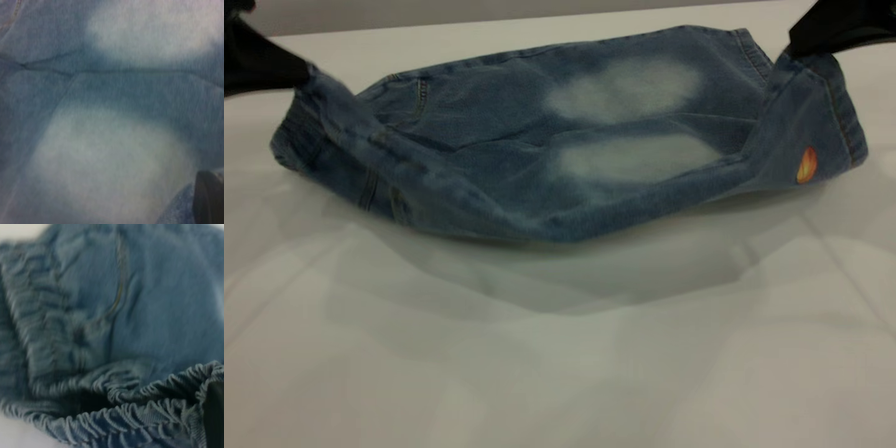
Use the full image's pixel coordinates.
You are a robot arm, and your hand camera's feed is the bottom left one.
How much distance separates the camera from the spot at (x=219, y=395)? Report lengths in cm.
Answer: About 10.9 centimetres.
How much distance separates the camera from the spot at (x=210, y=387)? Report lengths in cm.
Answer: About 12.1 centimetres.
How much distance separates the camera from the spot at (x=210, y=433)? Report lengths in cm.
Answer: About 11.5 centimetres.
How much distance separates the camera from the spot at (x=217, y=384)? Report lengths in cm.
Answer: About 12.0 centimetres.
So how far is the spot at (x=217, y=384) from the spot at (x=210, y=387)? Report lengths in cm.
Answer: About 0.3 centimetres.
